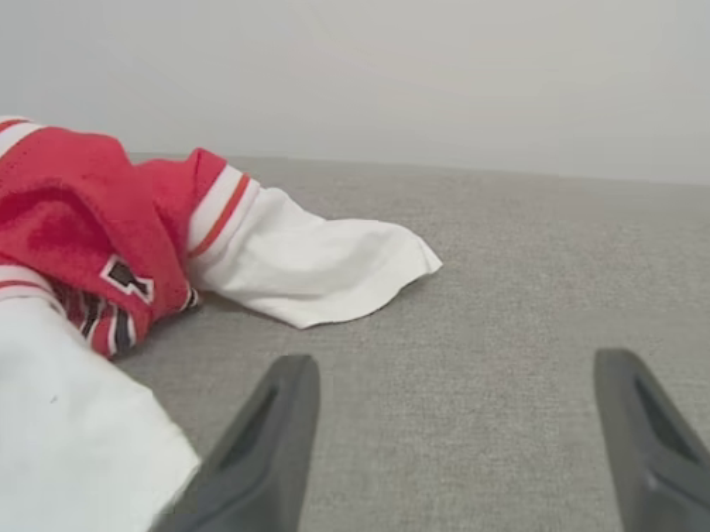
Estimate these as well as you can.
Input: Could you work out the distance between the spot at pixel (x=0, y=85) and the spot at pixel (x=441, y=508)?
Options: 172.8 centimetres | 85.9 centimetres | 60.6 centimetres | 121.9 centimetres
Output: 60.6 centimetres
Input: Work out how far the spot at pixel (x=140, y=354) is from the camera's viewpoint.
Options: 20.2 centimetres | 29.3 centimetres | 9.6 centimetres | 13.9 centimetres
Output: 29.3 centimetres
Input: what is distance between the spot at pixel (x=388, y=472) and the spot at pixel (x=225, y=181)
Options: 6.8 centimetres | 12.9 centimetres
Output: 12.9 centimetres
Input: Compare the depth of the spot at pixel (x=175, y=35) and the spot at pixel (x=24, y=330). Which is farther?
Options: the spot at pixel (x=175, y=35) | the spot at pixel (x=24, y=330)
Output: the spot at pixel (x=175, y=35)
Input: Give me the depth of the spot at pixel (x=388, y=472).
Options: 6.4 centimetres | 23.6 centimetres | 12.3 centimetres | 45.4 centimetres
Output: 23.6 centimetres
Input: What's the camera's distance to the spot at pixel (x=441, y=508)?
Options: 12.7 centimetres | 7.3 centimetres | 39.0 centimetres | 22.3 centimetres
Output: 22.3 centimetres
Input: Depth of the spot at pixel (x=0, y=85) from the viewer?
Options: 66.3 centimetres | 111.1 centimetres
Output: 66.3 centimetres
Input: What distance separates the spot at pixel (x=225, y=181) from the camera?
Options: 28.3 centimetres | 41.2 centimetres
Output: 28.3 centimetres
